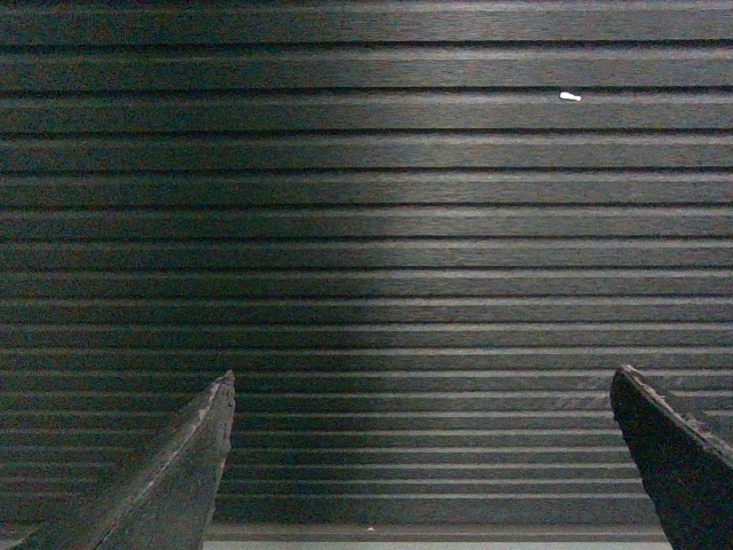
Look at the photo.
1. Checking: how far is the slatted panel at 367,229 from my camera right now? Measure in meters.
Looks like 0.296 m.
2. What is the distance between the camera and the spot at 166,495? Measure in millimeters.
It's about 73 mm away.
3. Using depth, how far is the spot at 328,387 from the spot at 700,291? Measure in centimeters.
Close to 27.9 cm.
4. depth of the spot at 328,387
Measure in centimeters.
The depth is 36.6 cm.
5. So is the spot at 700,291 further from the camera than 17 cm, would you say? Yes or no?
yes
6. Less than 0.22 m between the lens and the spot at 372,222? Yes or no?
no
